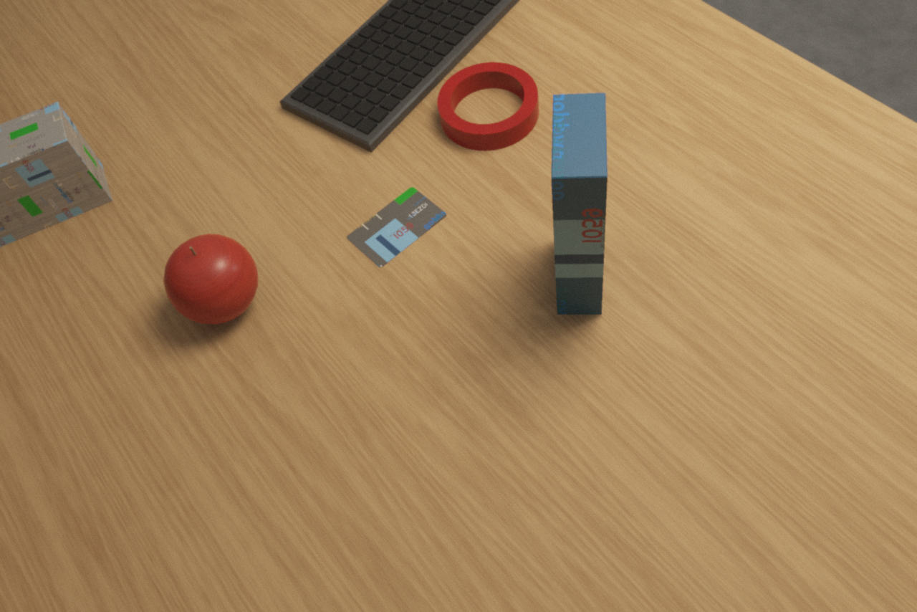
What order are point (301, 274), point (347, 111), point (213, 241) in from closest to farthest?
1. point (213, 241)
2. point (301, 274)
3. point (347, 111)

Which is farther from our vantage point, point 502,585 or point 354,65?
point 354,65

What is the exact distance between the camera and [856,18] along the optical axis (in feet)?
6.842

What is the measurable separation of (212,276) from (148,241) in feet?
0.535

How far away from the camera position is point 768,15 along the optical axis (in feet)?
6.996

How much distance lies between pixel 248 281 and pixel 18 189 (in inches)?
10.72

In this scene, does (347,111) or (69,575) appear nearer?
(69,575)

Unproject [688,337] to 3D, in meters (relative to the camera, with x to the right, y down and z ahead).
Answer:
(0.193, 0.027, 0.689)

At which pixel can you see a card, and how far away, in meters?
[396,226], 0.792 meters

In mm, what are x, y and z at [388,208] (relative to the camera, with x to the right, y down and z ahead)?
(-69, -95, 805)

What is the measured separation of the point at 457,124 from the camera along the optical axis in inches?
32.39

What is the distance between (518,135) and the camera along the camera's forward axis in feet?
2.706

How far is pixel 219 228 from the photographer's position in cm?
82.0

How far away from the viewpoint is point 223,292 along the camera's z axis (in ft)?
2.314

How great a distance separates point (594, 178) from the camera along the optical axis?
22.16 inches

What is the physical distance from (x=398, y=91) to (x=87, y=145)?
33.0 centimetres

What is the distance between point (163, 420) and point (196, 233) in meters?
0.204

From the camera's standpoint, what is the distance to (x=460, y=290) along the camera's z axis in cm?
74.4
